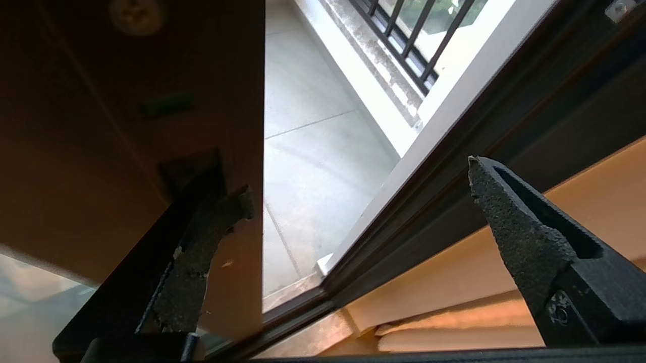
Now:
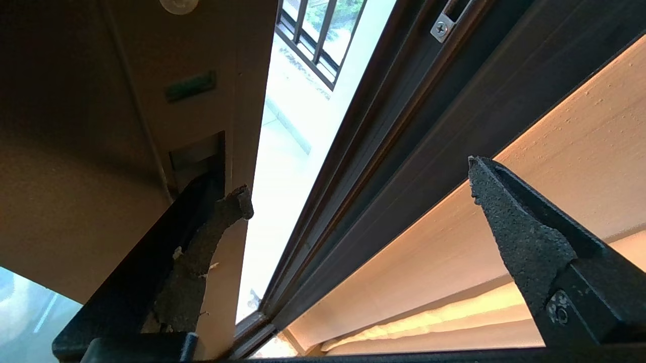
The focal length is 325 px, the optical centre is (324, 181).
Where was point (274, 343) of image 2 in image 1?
[330, 320]
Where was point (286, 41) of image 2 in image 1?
[377, 33]
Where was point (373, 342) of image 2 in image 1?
[437, 330]
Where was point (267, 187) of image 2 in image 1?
[340, 173]
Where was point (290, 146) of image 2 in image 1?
[366, 138]
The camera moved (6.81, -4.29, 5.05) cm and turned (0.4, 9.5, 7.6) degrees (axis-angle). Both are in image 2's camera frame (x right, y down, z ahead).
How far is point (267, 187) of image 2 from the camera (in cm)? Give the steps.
Same point in image 1: (340, 173)
Lens distortion: small
With the camera's turn undone = (340, 173) rotated by (-0.4, -9.5, -7.6) degrees = (285, 177)
Shift in x = 285 - 267 = 18 px
Pixels from centre = 285 - 324 = -39 px
Depth = (focal length × move right - pixels from centre × move ahead) / shift = (325 × 6.81 - (-39) × 5.05) / 18 = (2213.25 - (-196.95)) / 18 = 2410.2 / 18 = 133.9 cm
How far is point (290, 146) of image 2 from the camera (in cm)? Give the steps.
Same point in image 1: (366, 138)
Lens distortion: small
With the camera's turn undone = (366, 138) rotated by (-0.4, -9.5, -7.6) degrees = (306, 139)
Shift in x = 306 - 290 = 16 px
Pixels from centre = 306 - 324 = -18 px
Depth = (focal length × move right - pixels from centre × move ahead) / shift = (325 × 6.81 - (-18) × 5.05) / 16 = (2213.25 - (-90.9)) / 16 = 2304.15 / 16 = 144.0 cm
